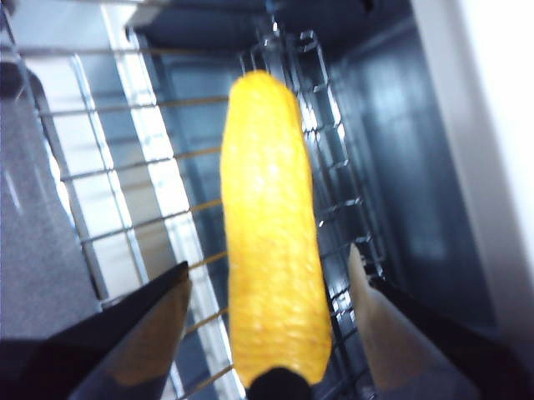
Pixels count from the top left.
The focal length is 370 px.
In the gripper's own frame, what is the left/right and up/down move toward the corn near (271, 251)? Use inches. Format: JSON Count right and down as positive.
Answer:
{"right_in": 0.0, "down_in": -0.3}
